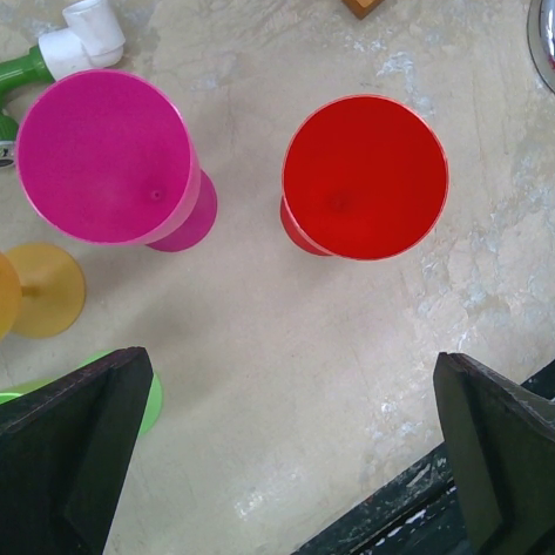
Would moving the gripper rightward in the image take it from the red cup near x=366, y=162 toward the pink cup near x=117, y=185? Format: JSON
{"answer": "no"}
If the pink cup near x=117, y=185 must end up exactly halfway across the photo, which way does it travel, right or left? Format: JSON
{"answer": "right"}
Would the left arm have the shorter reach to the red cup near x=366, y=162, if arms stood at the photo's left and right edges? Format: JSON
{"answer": "no"}
